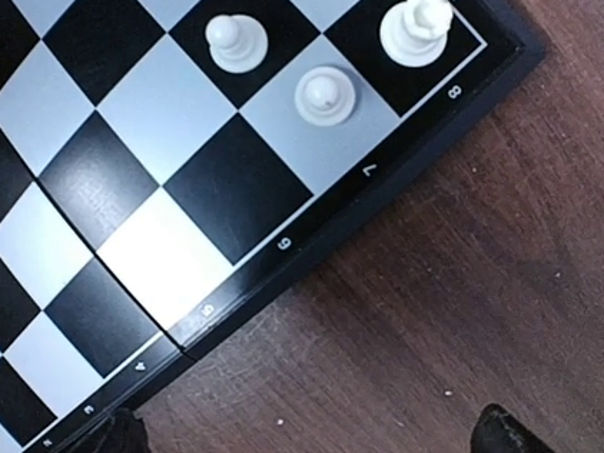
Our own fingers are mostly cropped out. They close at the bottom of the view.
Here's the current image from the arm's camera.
<question>Which way should I jog the tool to line it up with the board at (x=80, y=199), left or right? Reply in plain English.</question>
<answer>The lateral correction needed for the board is to the left.</answer>
<question>How much approach distance remains between the fingertips and the board? Give it in cm. Reply in plain English.</question>
<answer>The along-axis distance from the fingertips to the board works out to 6.3 centimetres.</answer>
